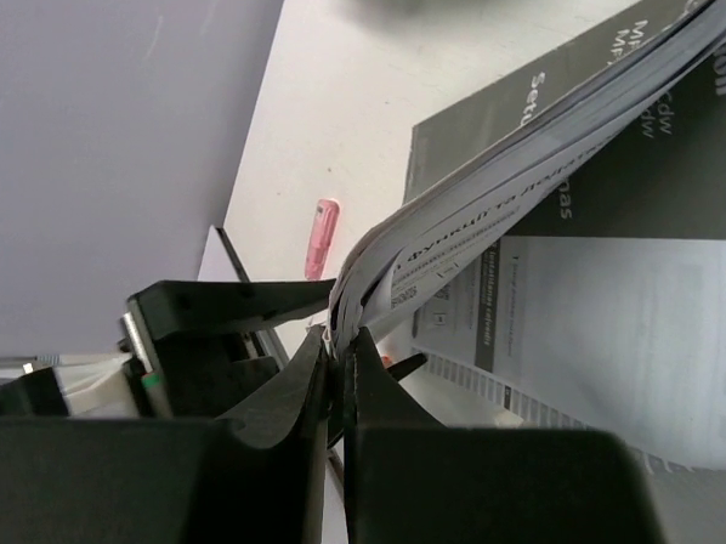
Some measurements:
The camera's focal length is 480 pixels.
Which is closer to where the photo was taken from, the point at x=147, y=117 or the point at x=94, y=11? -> The point at x=94, y=11.
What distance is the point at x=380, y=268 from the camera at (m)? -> About 0.144 metres.
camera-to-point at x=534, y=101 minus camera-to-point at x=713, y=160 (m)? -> About 0.042 metres.
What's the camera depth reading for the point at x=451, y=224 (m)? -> About 0.155 metres.
